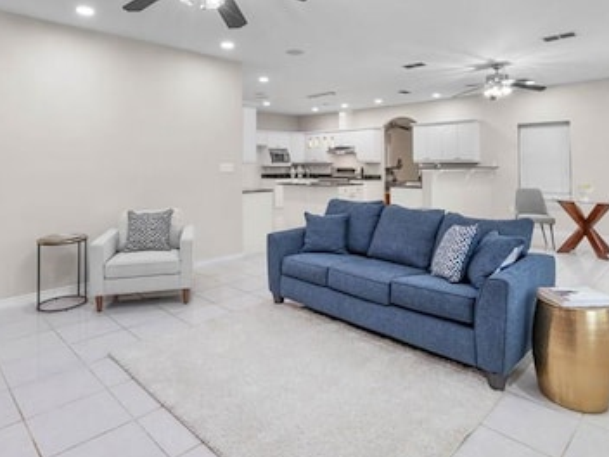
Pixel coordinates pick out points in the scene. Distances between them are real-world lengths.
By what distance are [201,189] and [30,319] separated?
2.26 m

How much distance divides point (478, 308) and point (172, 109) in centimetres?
400

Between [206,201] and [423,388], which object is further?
[206,201]

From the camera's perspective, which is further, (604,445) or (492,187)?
(492,187)

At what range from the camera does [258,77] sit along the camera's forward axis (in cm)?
654

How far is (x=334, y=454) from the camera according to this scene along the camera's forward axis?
207cm

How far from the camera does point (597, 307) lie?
2.30m

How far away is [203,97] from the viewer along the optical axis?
207 inches

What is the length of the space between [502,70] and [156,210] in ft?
16.6

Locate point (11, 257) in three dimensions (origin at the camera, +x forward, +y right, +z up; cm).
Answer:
(410, -270, -23)

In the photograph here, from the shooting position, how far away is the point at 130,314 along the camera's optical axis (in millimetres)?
3887

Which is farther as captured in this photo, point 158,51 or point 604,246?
point 604,246

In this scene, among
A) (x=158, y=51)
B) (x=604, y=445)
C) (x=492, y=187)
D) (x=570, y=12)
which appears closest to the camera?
(x=604, y=445)

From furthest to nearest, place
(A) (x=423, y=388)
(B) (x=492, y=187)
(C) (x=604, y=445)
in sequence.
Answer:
(B) (x=492, y=187)
(A) (x=423, y=388)
(C) (x=604, y=445)

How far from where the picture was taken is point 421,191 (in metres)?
7.91

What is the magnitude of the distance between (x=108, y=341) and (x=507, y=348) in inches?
107

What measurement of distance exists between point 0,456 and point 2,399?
0.57 meters

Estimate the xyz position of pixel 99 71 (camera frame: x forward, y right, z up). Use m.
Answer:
(4.39, -2.15, 1.67)

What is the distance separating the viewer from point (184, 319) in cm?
374

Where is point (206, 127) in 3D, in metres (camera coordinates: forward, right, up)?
(5.33, -1.22, 1.30)

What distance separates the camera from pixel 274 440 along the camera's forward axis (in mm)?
2169

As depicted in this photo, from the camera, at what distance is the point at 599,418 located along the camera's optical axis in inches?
91.3

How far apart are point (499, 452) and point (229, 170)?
4379 mm
